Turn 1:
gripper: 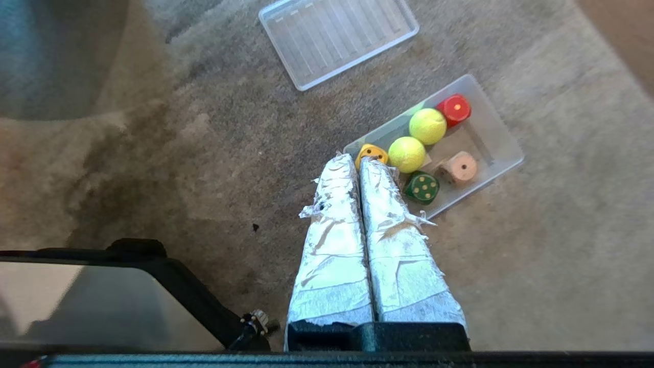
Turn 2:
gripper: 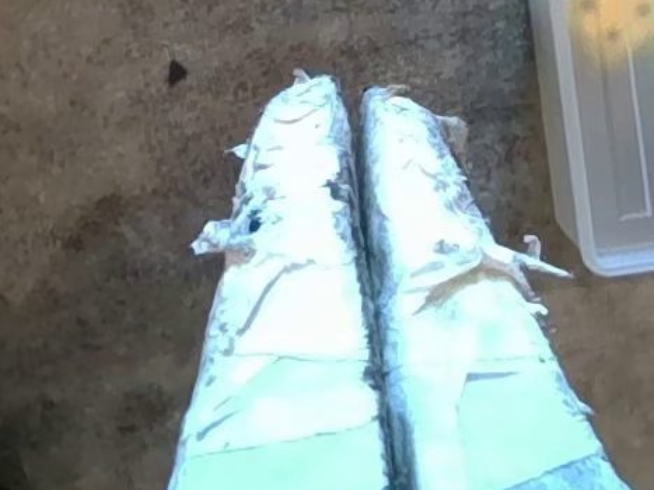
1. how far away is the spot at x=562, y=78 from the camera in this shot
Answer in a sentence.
Relative to the camera, the spot at x=562, y=78 sits at a depth of 48.1 cm.
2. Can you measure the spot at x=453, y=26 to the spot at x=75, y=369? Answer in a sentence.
The segment joining the spot at x=453, y=26 and the spot at x=75, y=369 has a length of 31.6 cm.
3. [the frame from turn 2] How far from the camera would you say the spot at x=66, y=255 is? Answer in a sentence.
The z-distance from the camera to the spot at x=66, y=255 is 55.3 cm.
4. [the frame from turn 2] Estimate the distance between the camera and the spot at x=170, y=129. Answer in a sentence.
The distance from the camera to the spot at x=170, y=129 is 54.5 cm.
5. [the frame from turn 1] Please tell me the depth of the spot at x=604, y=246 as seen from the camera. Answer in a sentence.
The spot at x=604, y=246 lies at roughly 63.3 cm from the camera.
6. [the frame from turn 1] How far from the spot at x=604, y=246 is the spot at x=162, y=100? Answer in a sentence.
As the crow flies, the spot at x=162, y=100 to the spot at x=604, y=246 is 91.4 cm.
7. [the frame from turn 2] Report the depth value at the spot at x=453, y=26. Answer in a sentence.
The range from the camera to the spot at x=453, y=26 is 54.4 cm.
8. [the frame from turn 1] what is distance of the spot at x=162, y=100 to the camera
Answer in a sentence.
The distance from the camera to the spot at x=162, y=100 is 64.7 cm.
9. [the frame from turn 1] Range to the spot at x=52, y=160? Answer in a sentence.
Seen from the camera, the spot at x=52, y=160 lies at a depth of 63.9 cm.
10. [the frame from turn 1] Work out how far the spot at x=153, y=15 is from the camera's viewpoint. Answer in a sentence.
The z-distance from the camera to the spot at x=153, y=15 is 65.9 cm.
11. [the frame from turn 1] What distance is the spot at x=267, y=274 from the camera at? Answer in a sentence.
The distance between the lens and the spot at x=267, y=274 is 62.4 cm.
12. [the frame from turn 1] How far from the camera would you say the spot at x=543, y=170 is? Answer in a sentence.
The depth at the spot at x=543, y=170 is 64.2 cm.
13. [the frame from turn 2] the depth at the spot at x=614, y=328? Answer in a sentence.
The spot at x=614, y=328 has a depth from the camera of 57.6 cm.
